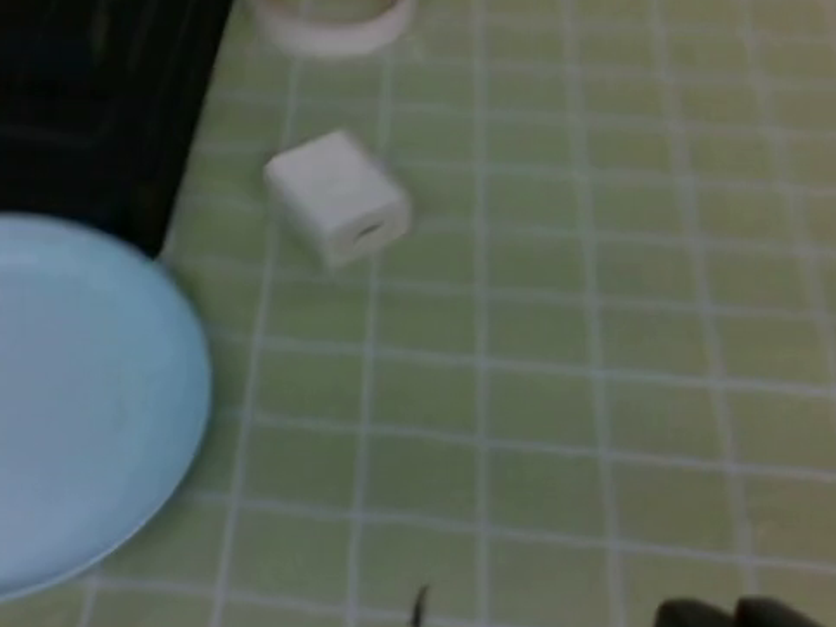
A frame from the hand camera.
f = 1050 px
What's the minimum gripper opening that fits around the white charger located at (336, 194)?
That'd be about 1.9 inches.

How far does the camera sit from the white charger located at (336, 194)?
Somewhere near 19.1 inches.

